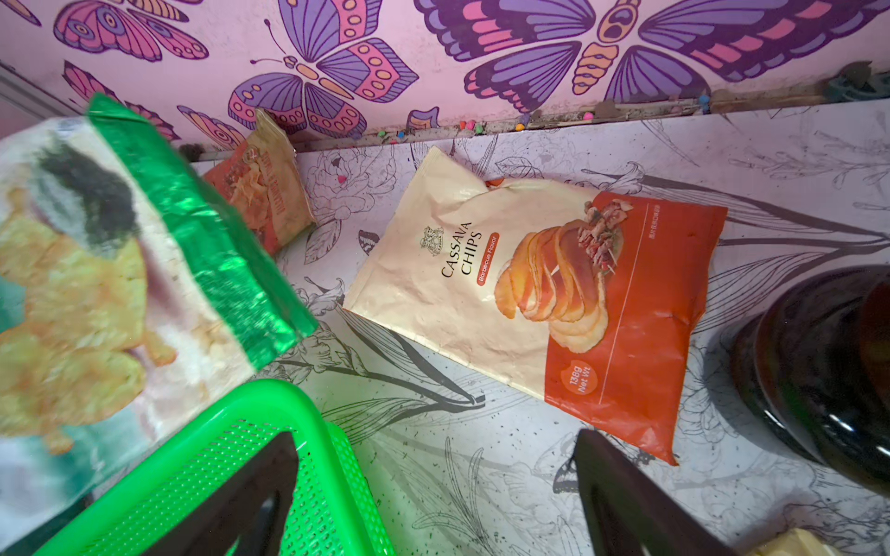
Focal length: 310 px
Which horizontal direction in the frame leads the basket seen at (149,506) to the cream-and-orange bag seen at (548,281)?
Right
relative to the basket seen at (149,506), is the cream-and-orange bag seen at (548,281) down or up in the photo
Up
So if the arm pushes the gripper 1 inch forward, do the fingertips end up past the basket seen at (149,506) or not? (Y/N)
N
